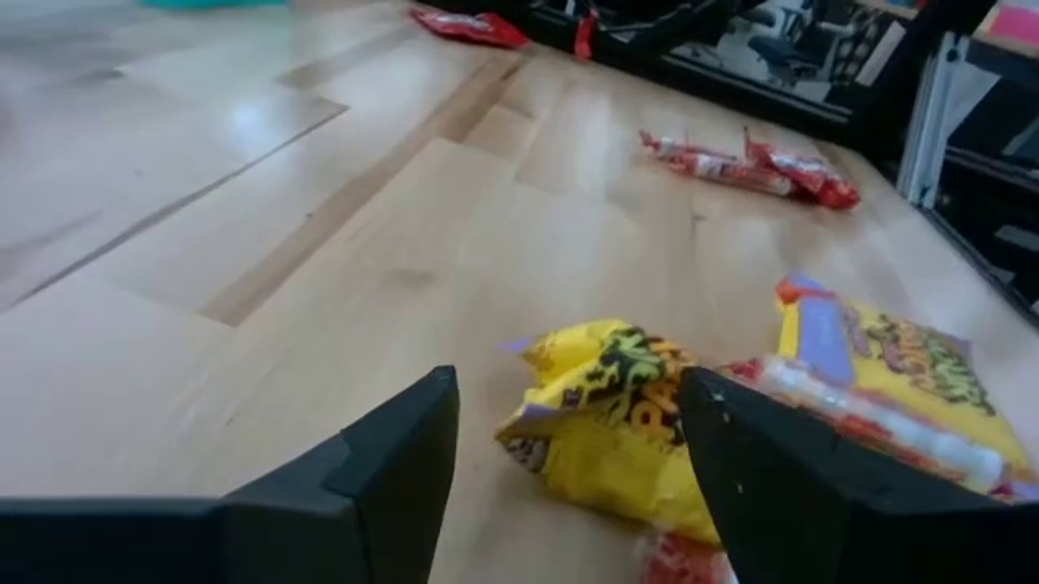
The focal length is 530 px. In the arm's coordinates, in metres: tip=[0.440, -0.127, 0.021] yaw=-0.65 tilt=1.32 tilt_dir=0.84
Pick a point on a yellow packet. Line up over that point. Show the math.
Yellow packet: at (590, 432)
Going straight down, the gripper lands at: (566, 400)
Offset right in the image ≈ 0.007 m
Offset up in the image ≈ -0.002 m
Image right, in the arm's axes = (cos(yaw), sin(yaw)) = (cos(-0.65), sin(-0.65)) = (0.796, -0.605)
Image up, in the arm's axes = (-sin(yaw), cos(yaw)) = (0.605, 0.796)
Move = offset right × image right + offset up × image up = 0.007 × (0.796, -0.605) + (-0.002) × (0.605, 0.796) = (0.004, -0.006) m
New position = tip + move = (0.440, -0.127) + (0.004, -0.006) = (0.444, -0.133) m
Length of the move = √(0.004² + (-0.006)²) = 0.007 m
Lined up before moving (within 0.02 m)? 0.007 < 0.02, so yes
